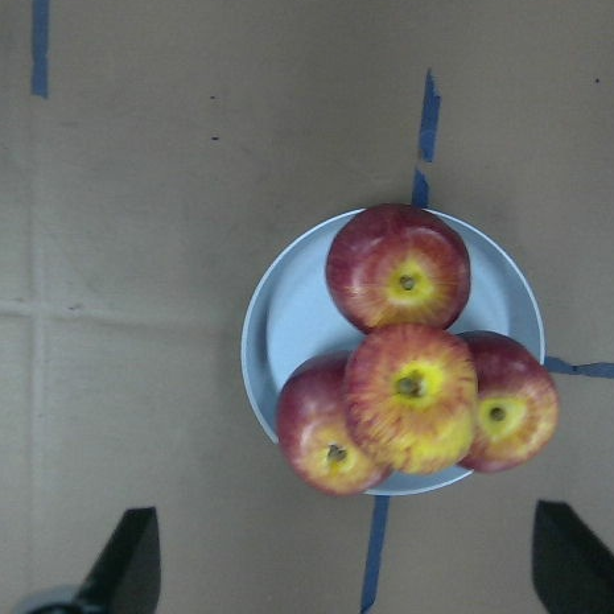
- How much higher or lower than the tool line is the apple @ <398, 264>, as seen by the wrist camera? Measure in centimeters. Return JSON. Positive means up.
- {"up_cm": 6.1}
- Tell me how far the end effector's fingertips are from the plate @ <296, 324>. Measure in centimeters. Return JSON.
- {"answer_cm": 22.8}
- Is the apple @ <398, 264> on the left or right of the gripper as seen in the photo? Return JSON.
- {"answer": "right"}
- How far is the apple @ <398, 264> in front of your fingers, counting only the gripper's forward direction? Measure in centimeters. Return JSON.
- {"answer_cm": 15.1}
